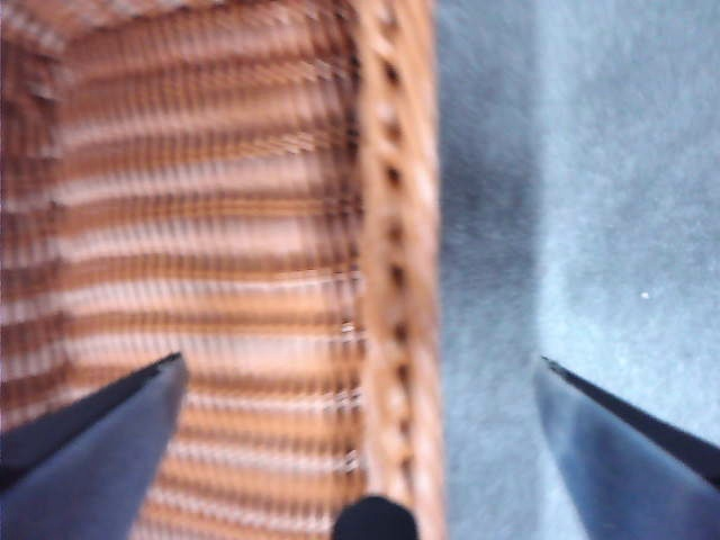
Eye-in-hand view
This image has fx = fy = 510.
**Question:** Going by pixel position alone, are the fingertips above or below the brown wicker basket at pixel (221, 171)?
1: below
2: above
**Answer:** 1

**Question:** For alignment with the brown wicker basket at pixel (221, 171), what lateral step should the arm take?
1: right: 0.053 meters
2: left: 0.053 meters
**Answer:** 2

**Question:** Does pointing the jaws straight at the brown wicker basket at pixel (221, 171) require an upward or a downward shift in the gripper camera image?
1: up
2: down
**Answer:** 1

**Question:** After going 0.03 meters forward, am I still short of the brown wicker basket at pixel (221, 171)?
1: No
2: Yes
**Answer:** 2

